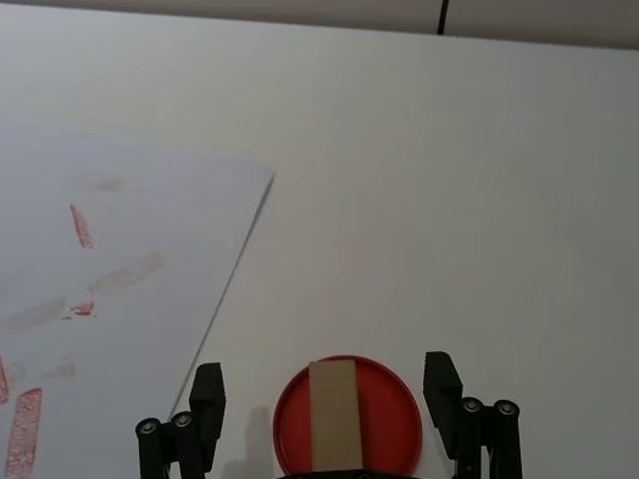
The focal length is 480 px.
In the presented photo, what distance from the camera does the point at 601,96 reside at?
0.322 meters

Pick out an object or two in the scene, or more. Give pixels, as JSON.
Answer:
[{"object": "stamp", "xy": [335, 415]}]

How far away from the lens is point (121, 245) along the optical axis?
27.5 cm

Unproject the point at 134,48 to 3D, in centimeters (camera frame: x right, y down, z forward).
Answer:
(-14.5, -15.1, 37.6)

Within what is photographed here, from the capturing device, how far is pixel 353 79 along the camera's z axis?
34.3 centimetres

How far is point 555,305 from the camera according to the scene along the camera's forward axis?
0.248 m

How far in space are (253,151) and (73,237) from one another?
0.120 meters

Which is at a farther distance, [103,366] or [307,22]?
[307,22]

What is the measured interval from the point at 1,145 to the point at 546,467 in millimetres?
374

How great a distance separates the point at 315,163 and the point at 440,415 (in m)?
0.187

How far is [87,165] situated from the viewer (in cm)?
31.1

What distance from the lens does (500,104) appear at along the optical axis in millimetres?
324

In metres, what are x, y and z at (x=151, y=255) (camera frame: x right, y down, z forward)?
(-0.096, 0.009, 0.271)

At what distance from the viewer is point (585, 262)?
26.1 centimetres

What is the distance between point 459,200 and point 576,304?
0.084 metres

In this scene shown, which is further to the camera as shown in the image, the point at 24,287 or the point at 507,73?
the point at 507,73

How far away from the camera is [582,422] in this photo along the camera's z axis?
0.216 m

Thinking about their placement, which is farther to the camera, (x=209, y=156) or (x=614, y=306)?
(x=209, y=156)
